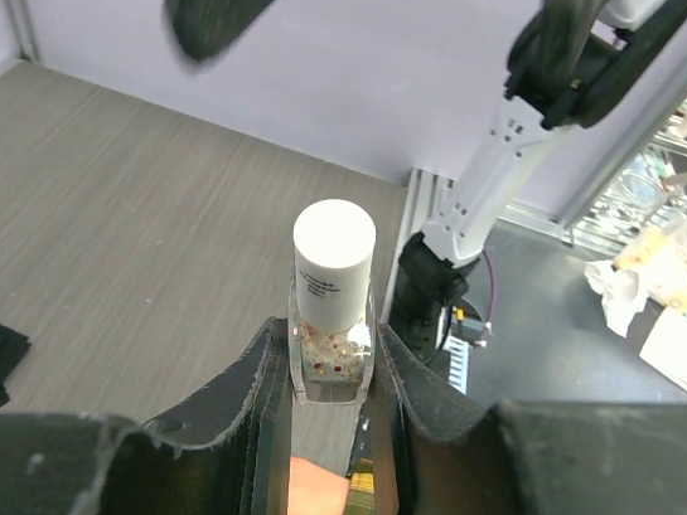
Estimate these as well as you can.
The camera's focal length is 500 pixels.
### I need to know which is nearer the camera, the surface at x=653, y=262 or the surface at x=260, y=369.
the surface at x=260, y=369

### How do the surface at x=652, y=107 and the surface at x=424, y=181 compare, which is closer to the camera?
the surface at x=652, y=107

### Work out how far the surface at x=424, y=181 is from the surface at x=668, y=101.
0.378 m

### Does the surface at x=595, y=218 or the surface at x=58, y=291 sit farther from the camera?
the surface at x=595, y=218

### What's the camera's distance to the surface at x=668, y=101?
0.701 m

